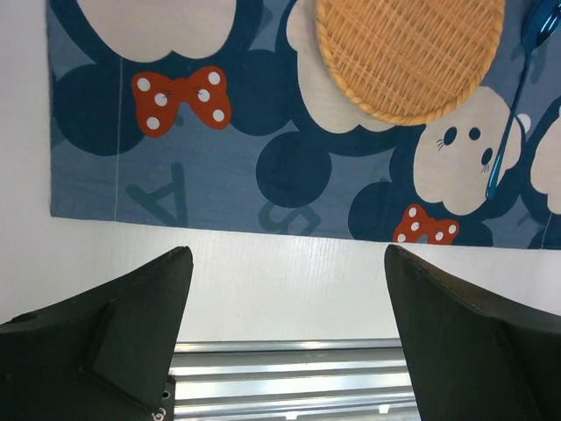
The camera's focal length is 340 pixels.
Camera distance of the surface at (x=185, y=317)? Its depth is about 13.2 in.
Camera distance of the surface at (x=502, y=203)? Its depth is about 15.3 in.
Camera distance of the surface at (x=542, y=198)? Its depth is about 15.8 in.
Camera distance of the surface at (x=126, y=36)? Its depth is about 10.2 in.
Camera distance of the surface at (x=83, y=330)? Its depth is about 2.8 in.
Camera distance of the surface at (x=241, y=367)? Its depth is about 14.4 in.
